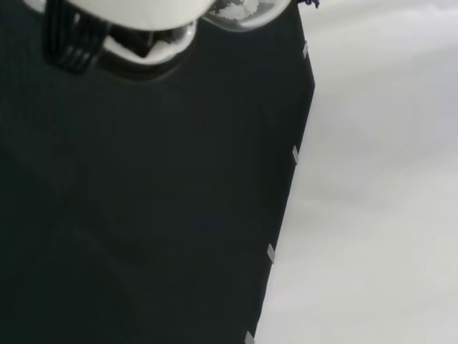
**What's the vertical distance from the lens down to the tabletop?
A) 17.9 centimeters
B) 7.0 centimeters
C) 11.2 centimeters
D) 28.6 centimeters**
D) 28.6 centimeters

